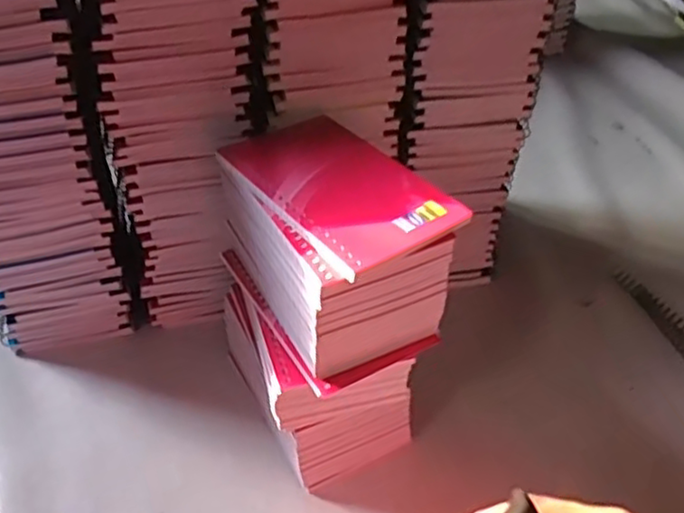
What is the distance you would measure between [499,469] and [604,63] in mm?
610

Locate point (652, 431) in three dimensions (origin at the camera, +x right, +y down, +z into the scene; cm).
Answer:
(21.8, 12.3, 47.5)

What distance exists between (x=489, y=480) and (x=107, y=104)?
0.35 m

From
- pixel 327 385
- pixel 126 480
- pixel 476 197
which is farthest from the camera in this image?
pixel 476 197

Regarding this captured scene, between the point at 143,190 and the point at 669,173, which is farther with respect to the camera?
the point at 669,173

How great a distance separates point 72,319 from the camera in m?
0.51

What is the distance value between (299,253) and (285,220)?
0.077 feet

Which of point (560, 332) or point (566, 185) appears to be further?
point (566, 185)

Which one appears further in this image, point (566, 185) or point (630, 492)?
point (566, 185)

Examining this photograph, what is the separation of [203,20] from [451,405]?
0.32 m

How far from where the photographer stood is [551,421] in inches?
19.32

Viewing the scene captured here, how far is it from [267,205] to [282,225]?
1.7 centimetres

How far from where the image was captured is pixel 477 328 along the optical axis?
546 millimetres

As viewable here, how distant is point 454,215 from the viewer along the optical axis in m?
0.36

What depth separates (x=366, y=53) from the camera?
42.6 centimetres

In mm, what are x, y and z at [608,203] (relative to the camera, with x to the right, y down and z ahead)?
(260, -52, 661)

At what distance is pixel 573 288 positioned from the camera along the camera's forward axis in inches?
22.77

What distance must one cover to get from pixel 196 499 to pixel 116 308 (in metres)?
0.16

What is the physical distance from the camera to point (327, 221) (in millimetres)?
346

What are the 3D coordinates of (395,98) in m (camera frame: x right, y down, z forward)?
(0.036, -0.105, 0.450)

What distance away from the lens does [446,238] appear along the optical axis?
0.35 metres

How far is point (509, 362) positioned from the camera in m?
0.52

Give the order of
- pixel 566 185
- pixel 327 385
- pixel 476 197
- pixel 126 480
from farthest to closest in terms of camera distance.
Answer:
pixel 566 185, pixel 476 197, pixel 126 480, pixel 327 385
